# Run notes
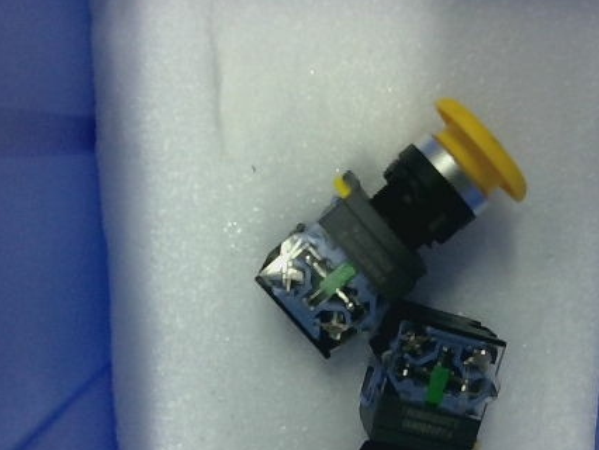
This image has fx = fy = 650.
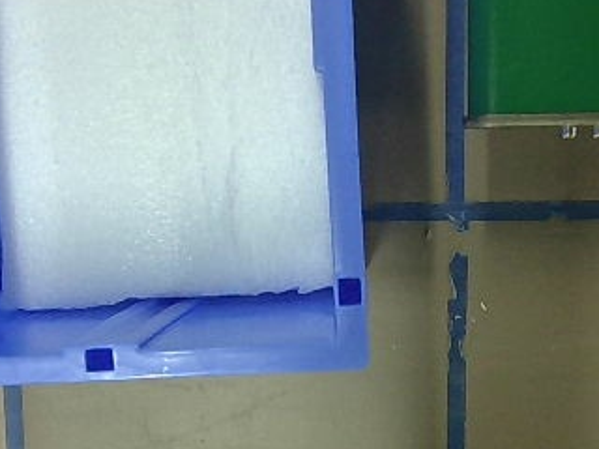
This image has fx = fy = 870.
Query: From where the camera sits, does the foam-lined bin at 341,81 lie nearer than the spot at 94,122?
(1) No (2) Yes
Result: 2
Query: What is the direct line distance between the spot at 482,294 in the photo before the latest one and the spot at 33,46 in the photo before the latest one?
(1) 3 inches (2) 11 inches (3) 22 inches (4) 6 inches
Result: 4
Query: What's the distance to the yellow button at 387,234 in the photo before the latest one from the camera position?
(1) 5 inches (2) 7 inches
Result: 2
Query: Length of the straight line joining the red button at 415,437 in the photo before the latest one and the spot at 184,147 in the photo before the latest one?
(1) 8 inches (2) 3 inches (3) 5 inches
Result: 3
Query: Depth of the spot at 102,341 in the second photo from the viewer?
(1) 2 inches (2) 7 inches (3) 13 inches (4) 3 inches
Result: 3
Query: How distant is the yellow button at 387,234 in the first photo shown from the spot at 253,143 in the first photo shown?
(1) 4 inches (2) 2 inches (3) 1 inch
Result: 2
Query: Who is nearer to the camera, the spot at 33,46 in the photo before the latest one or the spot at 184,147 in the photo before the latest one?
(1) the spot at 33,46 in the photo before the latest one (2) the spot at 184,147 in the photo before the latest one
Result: 1
